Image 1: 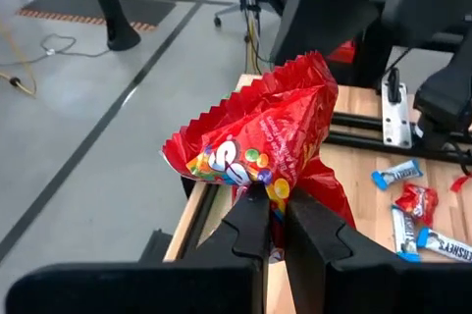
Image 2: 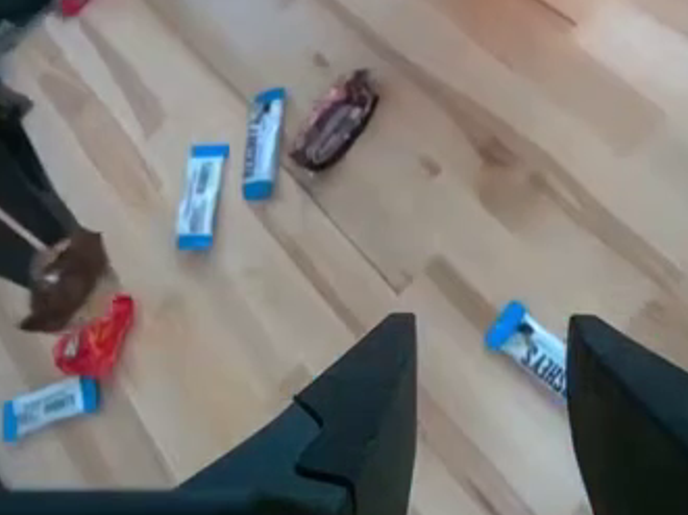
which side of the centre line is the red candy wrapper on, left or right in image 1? right
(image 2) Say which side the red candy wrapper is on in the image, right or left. left
